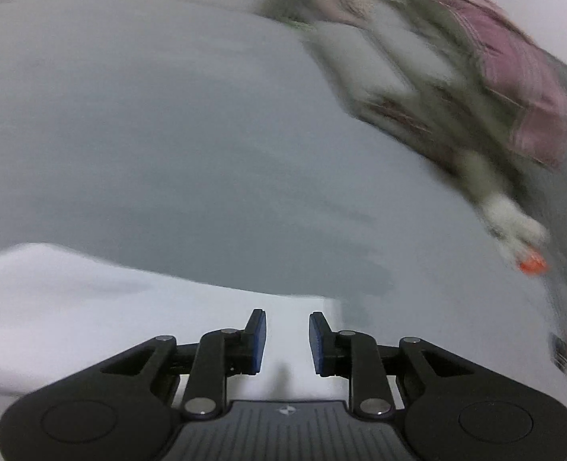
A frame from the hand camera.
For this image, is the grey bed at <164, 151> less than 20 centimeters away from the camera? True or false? False
